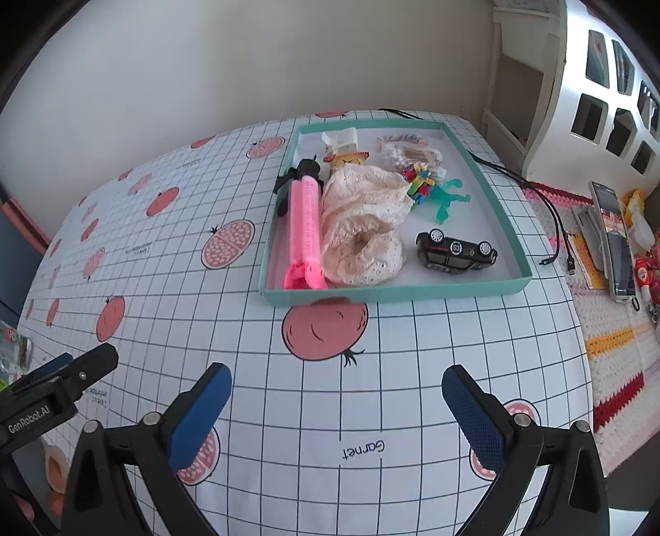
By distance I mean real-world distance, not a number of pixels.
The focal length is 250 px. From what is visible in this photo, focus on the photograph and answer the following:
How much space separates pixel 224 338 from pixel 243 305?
0.034 meters

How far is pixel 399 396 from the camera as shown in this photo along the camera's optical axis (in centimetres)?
16.1

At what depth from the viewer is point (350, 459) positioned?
14.3 centimetres

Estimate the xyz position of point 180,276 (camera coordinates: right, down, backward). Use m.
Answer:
(-0.164, -0.013, -0.238)

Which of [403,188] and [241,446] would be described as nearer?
[241,446]

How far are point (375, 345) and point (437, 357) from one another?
0.047 metres

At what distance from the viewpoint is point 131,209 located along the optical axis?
340 mm

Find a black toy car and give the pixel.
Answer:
[456, 250]

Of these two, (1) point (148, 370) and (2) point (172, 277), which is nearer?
(1) point (148, 370)

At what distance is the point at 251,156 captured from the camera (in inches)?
13.46

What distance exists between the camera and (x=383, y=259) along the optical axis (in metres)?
0.187

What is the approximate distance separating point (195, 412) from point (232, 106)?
0.590m

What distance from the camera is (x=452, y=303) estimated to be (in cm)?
19.0

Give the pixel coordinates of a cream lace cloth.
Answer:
[363, 222]

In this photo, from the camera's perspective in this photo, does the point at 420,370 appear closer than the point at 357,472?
No

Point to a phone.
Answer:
(617,243)

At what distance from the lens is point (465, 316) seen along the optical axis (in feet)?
0.602

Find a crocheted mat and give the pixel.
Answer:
(611,346)

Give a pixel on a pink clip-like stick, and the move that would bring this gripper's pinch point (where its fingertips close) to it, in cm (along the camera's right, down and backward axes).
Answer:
[306, 231], offset (-2.2, -8.1, -6.3)

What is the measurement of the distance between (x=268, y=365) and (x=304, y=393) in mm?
35

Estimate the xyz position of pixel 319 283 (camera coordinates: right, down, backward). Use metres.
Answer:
(-0.010, -0.004, -0.187)

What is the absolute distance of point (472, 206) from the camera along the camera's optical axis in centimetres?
23.5
